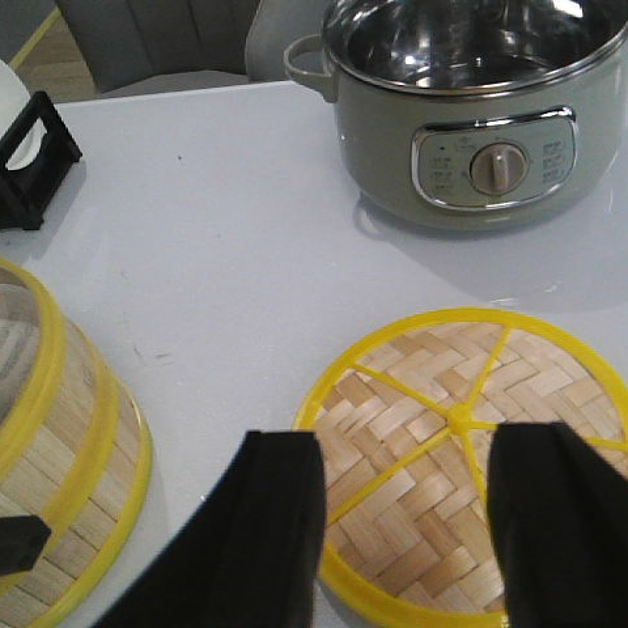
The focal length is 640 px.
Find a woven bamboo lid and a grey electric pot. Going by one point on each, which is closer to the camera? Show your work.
Woven bamboo lid: at (404, 412), depth ≈ 39.8 cm
Grey electric pot: at (480, 107), depth ≈ 43.9 cm
Compare the depths: 39.8 < 43.9
Closer to the camera: woven bamboo lid
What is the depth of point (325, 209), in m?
0.596
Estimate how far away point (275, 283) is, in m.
0.540
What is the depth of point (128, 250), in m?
0.590
